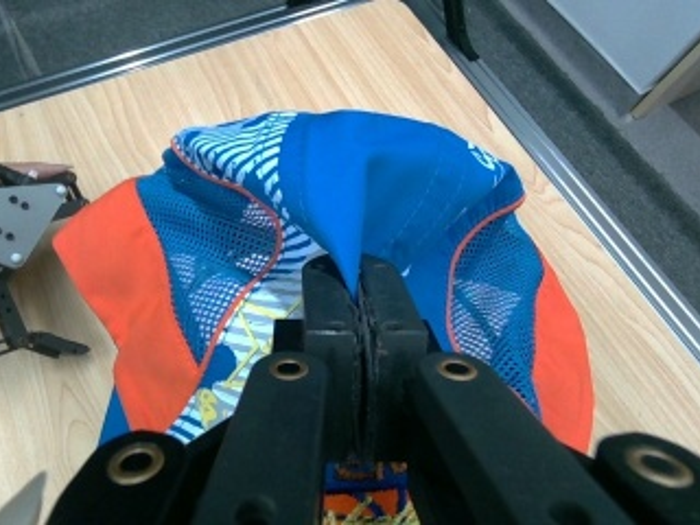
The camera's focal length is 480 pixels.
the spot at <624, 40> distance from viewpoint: 132 cm
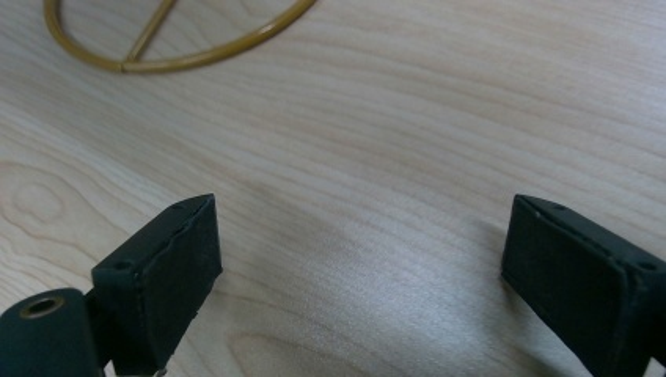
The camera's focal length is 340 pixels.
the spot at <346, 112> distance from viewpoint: 13 cm
